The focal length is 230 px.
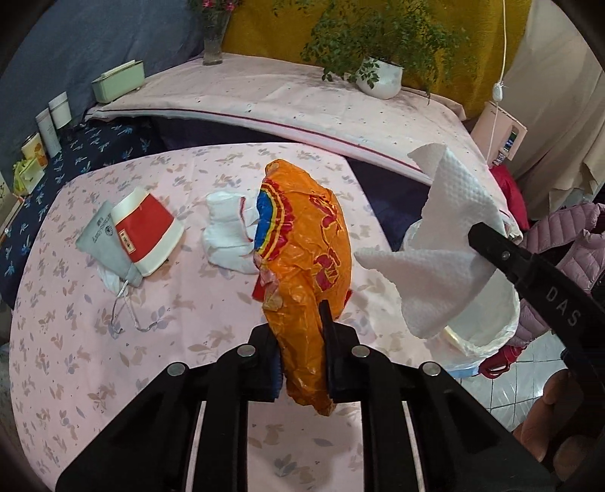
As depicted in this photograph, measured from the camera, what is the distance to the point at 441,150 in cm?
12.3

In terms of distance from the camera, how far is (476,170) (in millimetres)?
482

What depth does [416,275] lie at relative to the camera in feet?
0.503

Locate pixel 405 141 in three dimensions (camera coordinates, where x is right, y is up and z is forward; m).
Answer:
(0.236, 0.240, 0.461)

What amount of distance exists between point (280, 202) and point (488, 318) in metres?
0.449

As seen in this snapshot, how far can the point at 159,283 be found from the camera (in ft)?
0.780

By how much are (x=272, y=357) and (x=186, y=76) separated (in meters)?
0.988

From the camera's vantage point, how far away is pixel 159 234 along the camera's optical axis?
23.5 centimetres

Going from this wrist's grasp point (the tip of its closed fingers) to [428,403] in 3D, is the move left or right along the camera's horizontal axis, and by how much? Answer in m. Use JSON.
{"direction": "right", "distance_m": 0.037}

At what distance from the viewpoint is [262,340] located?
0.085 meters

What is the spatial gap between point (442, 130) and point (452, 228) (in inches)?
26.50

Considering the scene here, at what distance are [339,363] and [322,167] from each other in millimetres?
379

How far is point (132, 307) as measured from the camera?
214 mm

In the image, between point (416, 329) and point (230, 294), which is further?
point (230, 294)

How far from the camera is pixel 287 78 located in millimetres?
637

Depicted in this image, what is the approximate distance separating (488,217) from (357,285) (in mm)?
179

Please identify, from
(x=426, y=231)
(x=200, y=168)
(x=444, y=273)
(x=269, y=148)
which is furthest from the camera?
(x=269, y=148)

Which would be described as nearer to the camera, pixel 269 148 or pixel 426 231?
pixel 426 231

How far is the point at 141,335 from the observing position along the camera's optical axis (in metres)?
0.199

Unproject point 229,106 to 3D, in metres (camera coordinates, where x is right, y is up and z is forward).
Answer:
(-0.166, 0.313, 0.436)

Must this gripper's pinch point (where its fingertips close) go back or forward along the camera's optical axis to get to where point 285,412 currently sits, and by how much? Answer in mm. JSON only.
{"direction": "forward", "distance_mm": 51}

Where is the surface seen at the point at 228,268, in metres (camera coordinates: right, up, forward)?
(-0.087, -0.027, 0.263)

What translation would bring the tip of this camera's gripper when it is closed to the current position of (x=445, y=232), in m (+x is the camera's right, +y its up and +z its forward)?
(0.105, 0.044, 0.018)

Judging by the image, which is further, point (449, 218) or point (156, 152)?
point (156, 152)

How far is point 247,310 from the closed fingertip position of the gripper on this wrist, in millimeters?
128

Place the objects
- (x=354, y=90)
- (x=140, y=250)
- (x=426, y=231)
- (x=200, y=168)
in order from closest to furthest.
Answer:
(x=426, y=231), (x=140, y=250), (x=200, y=168), (x=354, y=90)

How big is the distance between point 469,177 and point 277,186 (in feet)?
0.388
